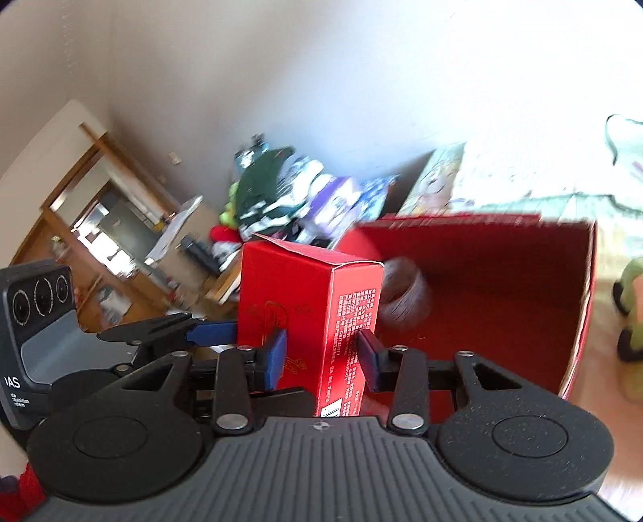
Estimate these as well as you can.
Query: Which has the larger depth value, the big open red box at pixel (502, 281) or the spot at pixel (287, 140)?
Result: The spot at pixel (287, 140) is the more distant one.
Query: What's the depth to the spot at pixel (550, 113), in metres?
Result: 0.397 metres.
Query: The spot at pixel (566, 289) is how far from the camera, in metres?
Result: The spot at pixel (566, 289) sits about 0.210 metres away.
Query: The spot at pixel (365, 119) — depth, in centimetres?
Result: Estimated at 70.2 centimetres.
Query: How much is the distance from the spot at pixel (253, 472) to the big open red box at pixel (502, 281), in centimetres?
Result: Estimated: 30.3 centimetres.
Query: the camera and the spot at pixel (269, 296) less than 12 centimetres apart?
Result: No
